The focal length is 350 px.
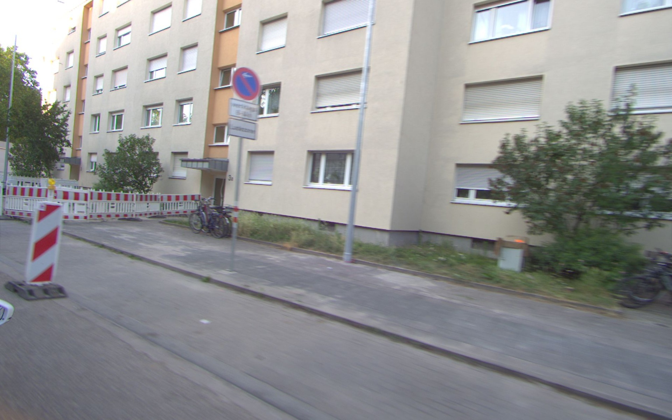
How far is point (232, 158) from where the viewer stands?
15958 mm

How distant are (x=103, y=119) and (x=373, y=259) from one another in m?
24.7

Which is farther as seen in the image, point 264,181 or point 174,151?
point 174,151

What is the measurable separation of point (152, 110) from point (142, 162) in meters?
5.57

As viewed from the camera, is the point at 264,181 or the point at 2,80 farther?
the point at 2,80

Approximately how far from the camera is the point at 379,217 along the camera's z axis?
37.5ft

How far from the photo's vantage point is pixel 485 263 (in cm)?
944

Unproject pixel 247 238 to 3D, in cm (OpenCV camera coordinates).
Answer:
(-290, 59, 1109)

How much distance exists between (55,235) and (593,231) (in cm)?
1068

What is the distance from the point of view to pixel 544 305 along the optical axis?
6.48 m

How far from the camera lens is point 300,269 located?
7400 mm

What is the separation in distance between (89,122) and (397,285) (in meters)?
28.6

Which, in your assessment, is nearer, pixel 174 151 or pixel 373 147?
pixel 373 147

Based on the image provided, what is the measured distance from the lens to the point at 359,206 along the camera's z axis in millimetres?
11859

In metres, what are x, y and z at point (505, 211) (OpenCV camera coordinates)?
(5.61, -0.25, 11.52)

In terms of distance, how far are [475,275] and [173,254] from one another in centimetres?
690

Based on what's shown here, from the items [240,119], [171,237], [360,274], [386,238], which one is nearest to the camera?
[240,119]

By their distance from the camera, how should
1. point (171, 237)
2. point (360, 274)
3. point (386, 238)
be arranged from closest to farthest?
point (360, 274)
point (171, 237)
point (386, 238)

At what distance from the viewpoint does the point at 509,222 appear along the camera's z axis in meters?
11.4

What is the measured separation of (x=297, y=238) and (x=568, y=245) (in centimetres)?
703

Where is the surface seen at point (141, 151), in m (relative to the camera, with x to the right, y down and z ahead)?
(-9.73, -3.26, 17.11)

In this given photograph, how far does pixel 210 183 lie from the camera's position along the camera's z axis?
1786 cm

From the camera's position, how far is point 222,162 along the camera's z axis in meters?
15.9
